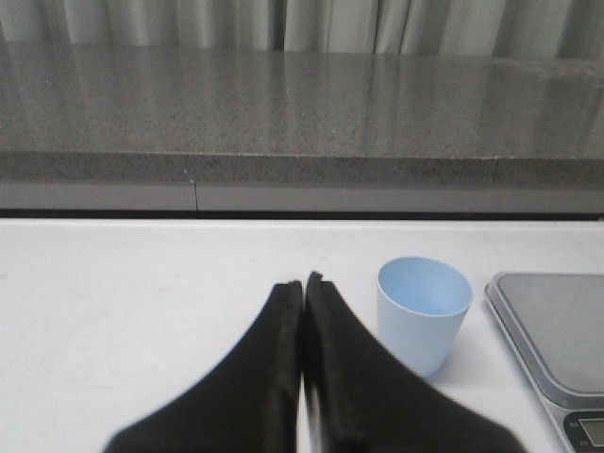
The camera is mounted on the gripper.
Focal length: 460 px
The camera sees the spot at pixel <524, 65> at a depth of 1053 millimeters.
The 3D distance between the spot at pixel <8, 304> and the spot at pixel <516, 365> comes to 482 millimeters.
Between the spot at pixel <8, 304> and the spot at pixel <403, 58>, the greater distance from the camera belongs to the spot at pixel <403, 58>.
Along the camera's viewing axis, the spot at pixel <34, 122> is 626 millimeters out.
